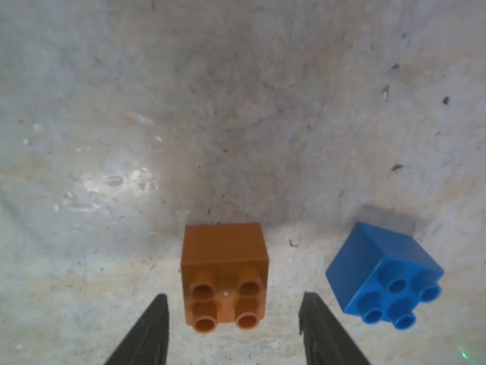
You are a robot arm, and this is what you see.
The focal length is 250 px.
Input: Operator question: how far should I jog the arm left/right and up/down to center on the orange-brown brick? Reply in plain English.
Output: 0.2 inches left and 0.7 inches up in the end effector's frame.
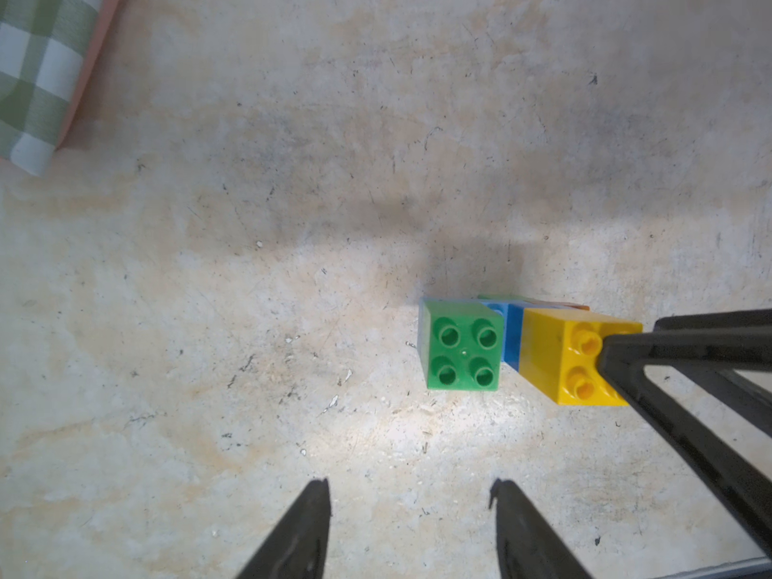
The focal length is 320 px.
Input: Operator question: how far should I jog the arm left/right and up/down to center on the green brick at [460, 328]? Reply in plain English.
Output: 1.0 inches right and 0.8 inches up in the end effector's frame.
